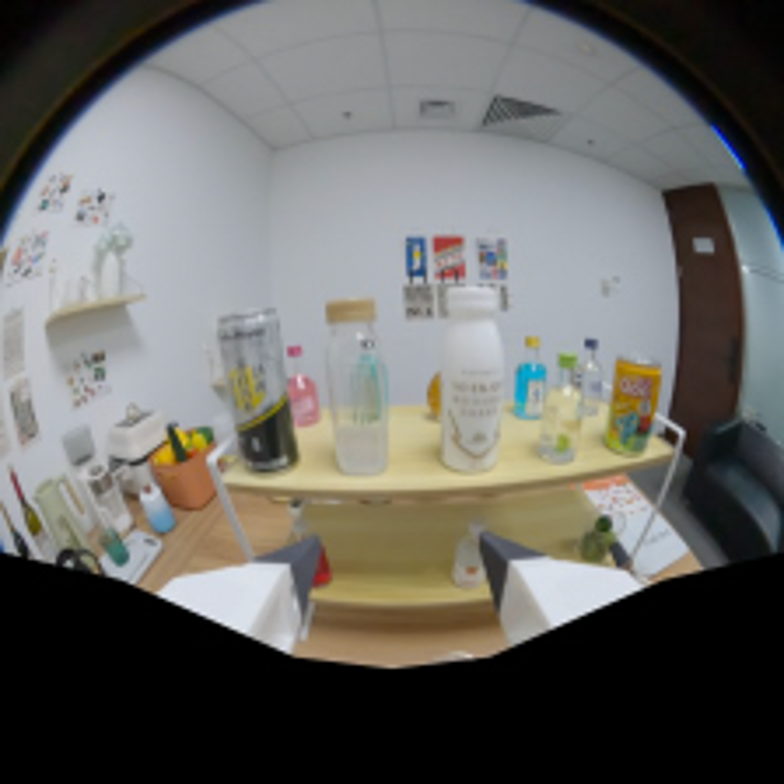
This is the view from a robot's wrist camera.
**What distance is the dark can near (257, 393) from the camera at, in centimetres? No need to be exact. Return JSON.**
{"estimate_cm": 23}

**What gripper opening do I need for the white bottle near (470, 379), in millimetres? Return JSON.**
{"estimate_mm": 46}

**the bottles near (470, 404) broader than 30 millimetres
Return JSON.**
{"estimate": true}

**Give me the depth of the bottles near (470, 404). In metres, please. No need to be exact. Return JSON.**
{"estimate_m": 0.23}

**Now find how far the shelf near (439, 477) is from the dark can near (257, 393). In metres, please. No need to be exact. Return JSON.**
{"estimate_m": 0.16}

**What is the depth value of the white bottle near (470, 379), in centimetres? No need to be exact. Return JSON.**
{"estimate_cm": 22}

